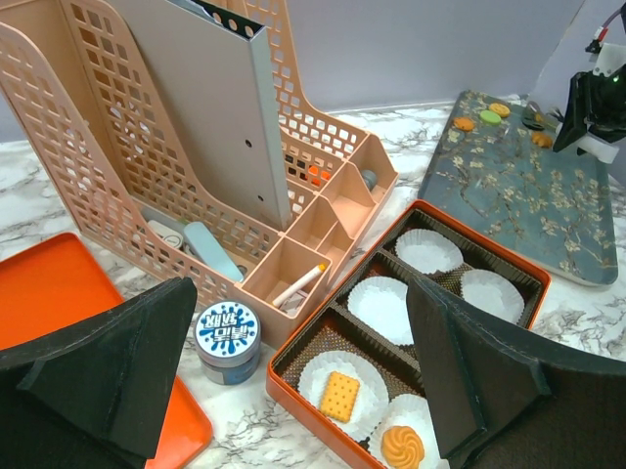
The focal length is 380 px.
Give the 3D distance separating the round blue-and-white tin at <227, 332> and the yellow-orange square cookie at <342, 388>. Round it. Say it as you would aloud.
Fourteen centimetres.
What's the physical length of the round blue-and-white tin? Round it. Say it as you would aloud.
Nine centimetres.
Determine the physical width of the round blue-and-white tin. Round it. Say it as you would aloud.
Six centimetres.
